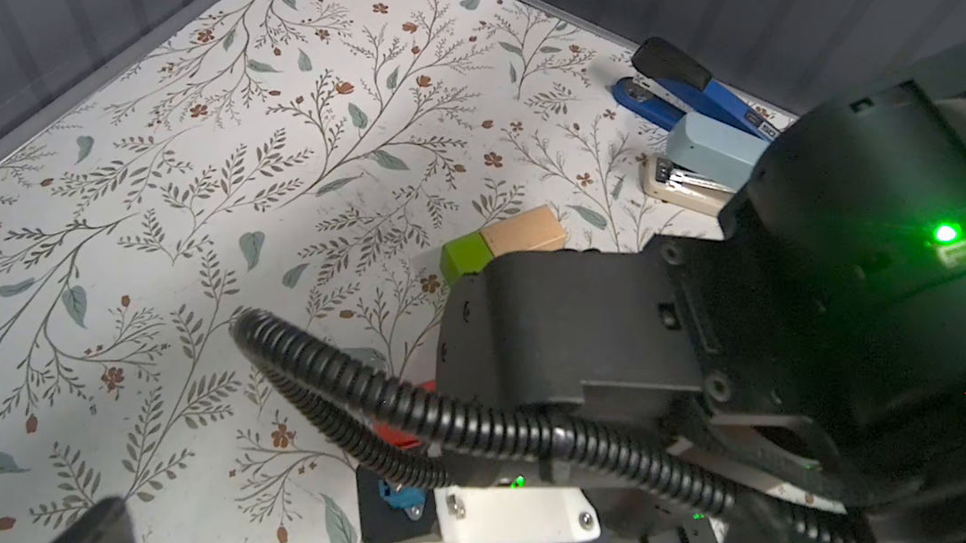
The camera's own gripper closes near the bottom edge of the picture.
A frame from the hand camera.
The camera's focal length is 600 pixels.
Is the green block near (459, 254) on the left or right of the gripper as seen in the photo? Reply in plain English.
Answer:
It's right for the green block near (459, 254).
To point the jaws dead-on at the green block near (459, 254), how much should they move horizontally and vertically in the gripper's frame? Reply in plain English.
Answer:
The gripper should go 0.9 inches right and 5.7 inches down.
